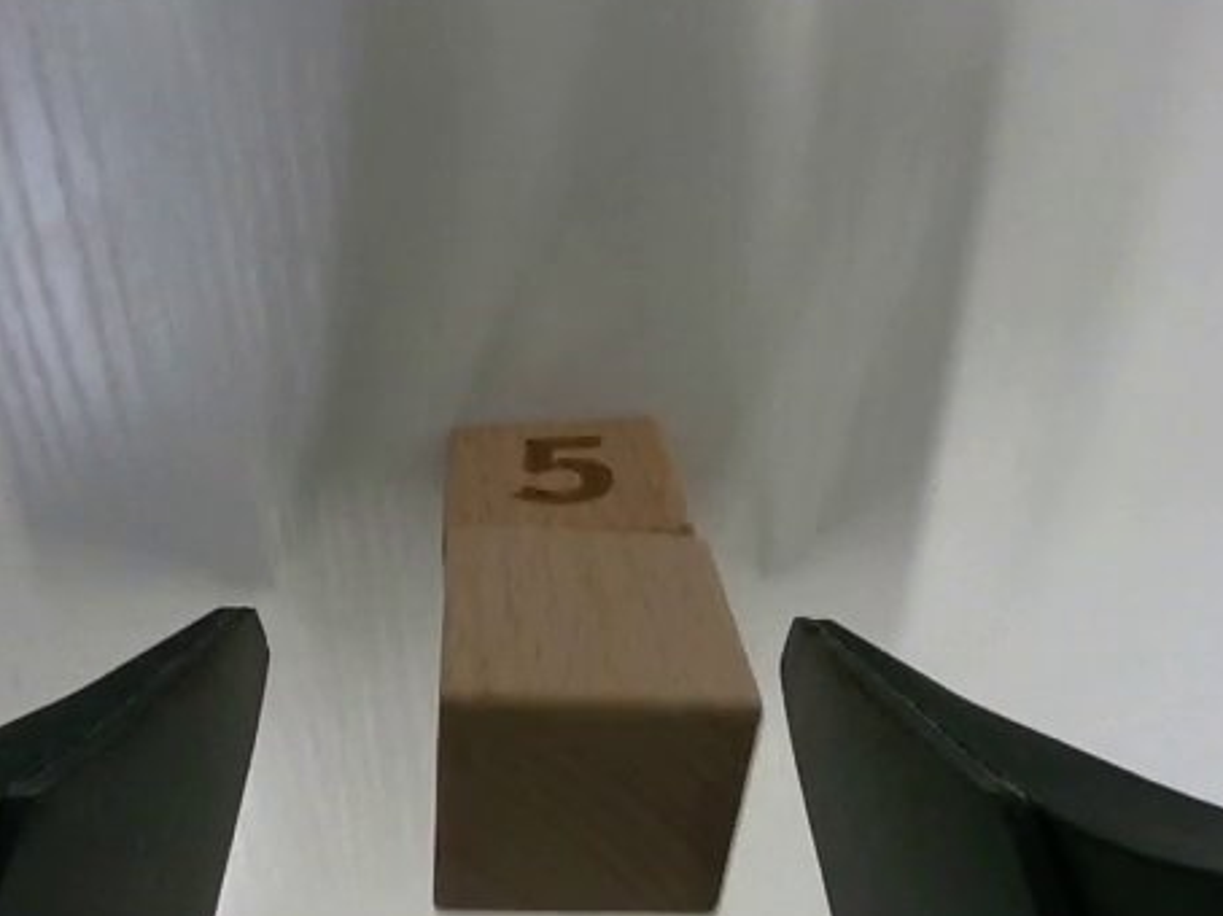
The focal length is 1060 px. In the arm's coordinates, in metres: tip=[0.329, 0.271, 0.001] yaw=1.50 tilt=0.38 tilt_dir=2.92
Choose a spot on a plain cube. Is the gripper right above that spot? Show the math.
Plain cube: at (596, 736)
Going straight down, the gripper lands at: (514, 646)
Gap right in the image ~ 0.006 m
Gap up in the image ~ 0.020 m, after correcting for the viewing angle (in raw pixels, the point is below the landing spot)
Image right, in the arm's axes = (cos(yaw), sin(yaw)) = (cos(1.50), sin(1.50)) = (0.071, 0.997)
Image up, in the arm's axes = (-sin(yaw), cos(yaw)) = (-0.997, 0.071)
Move = gap right * image right + gap up * image up = 0.006 * (0.071, 0.997) + 0.020 * (-0.997, 0.071) = (-0.020, 0.007) m
Goal = tip + move = (0.329, 0.271) + (-0.020, 0.007) = (0.309, 0.278) m
Distance to move = sqrt((-0.020)**2 + 0.007**2) = 0.021 m
Lined up (within 0.02 m)? 0.021 >= 0.02, so no
